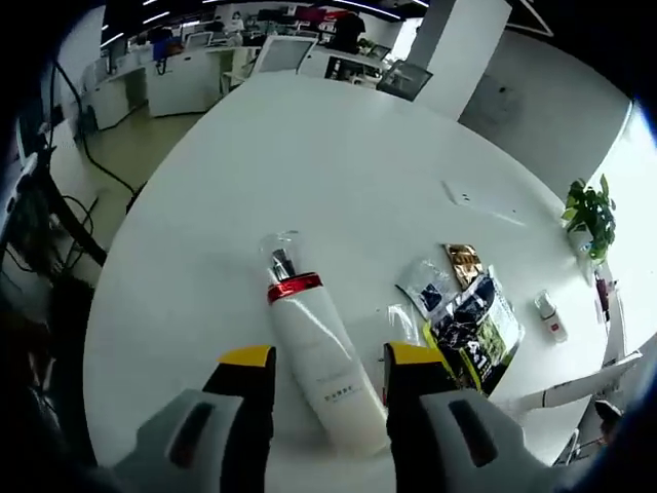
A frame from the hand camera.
Is the surface at (391, 228) more than 40 cm from where the picture was taken?
Answer: No.
Is the surface at (183, 125) more than 400 cm from where the picture was taken?
Answer: No.
Is the surface at (419, 183) more than 20 cm from where the picture was taken?
Answer: Yes.
Is the surface at (200, 252) more than 30 cm from where the picture was taken?
Answer: No.
Is the surface at (208, 95) more than 300 cm from where the picture was taken?
Answer: No.
Is the surface at (324, 142) more than 72 cm from where the picture was taken?
Answer: No.
Please verify whether the lens is less than 45 cm from the surface at (344, 257).
Answer: Yes.
Can you estimate how far the surface at (344, 257) is from the surface at (324, 142)? (in cm)
Answer: Roughly 21 cm.
